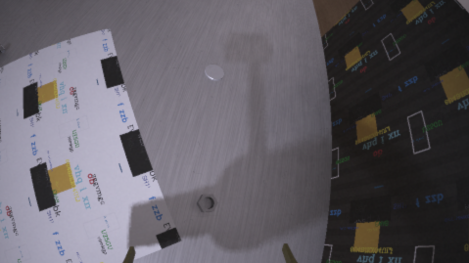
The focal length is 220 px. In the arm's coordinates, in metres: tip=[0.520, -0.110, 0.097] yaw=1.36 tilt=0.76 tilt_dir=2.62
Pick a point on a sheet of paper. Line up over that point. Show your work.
Sheet of paper: pixel (33, 178)
Spot straight below the gripper: (196, 244)
Offset right in the image: about -0.127 m
Offset up in the image: about 0.043 m
Image right, in the arm's axes = (cos(yaw), sin(yaw)) = (cos(1.36), sin(1.36)) = (0.209, 0.978)
Image up, in the arm's axes = (-sin(yaw), cos(yaw)) = (-0.978, 0.209)
Move = offset right * image right + offset up * image up = -0.127 * (0.209, 0.978) + 0.043 * (-0.978, 0.209) = (-0.069, -0.115) m
Goal = tip + move = (0.520, -0.110) + (-0.069, -0.115) = (0.451, -0.225) m
Length of the move = sqrt((-0.069)^2 + (-0.115)^2) = 0.134 m
Already lined up (within 0.02 m)? 0.134 >= 0.02, so no
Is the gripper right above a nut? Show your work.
Nut: pixel (212, 200)
Spot straight below the gripper: (196, 244)
Offset right in the image: about 0.012 m
Offset up in the image: about 0.032 m
Image right, in the arm's axes = (cos(yaw), sin(yaw)) = (cos(1.36), sin(1.36)) = (0.209, 0.978)
Image up, in the arm's axes = (-sin(yaw), cos(yaw)) = (-0.978, 0.209)
Move = offset right * image right + offset up * image up = 0.012 * (0.209, 0.978) + 0.032 * (-0.978, 0.209) = (-0.029, 0.018) m
Goal = tip + move = (0.520, -0.110) + (-0.029, 0.018) = (0.491, -0.092) m
Length of the move = sqrt((-0.029)^2 + 0.018^2) = 0.034 m
Lined up (within 0.02 m)? 0.034 >= 0.02, so no
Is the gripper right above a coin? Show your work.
Coin: pixel (214, 72)
Spot straight below the gripper: (196, 244)
Offset right in the image: about 0.017 m
Offset up in the image: about 0.149 m
Image right, in the arm's axes = (cos(yaw), sin(yaw)) = (cos(1.36), sin(1.36)) = (0.209, 0.978)
Image up, in the arm's axes = (-sin(yaw), cos(yaw)) = (-0.978, 0.209)
Move = offset right * image right + offset up * image up = 0.017 * (0.209, 0.978) + 0.149 * (-0.978, 0.209) = (-0.142, 0.048) m
Goal = tip + move = (0.520, -0.110) + (-0.142, 0.048) = (0.378, -0.062) m
Length of the move = sqrt((-0.142)^2 + 0.048^2) = 0.150 m
Lined up (within 0.02 m)? 0.150 >= 0.02, so no
